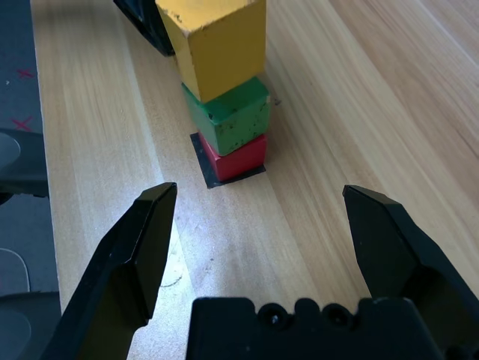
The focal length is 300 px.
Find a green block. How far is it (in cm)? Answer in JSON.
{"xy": [233, 119], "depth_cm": 17.2}
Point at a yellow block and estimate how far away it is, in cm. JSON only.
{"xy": [217, 35], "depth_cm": 12.0}
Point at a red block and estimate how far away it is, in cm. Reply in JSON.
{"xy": [248, 157], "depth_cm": 22.0}
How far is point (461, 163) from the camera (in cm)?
23.7
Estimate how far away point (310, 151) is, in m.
0.247
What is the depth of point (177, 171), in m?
0.243
